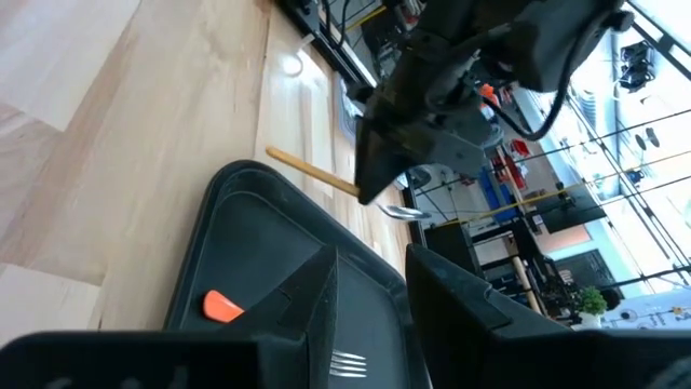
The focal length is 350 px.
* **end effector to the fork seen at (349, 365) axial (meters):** 0.16
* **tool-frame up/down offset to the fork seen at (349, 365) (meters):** 0.21 down
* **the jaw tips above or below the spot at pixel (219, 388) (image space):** above
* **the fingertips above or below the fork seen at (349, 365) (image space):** above
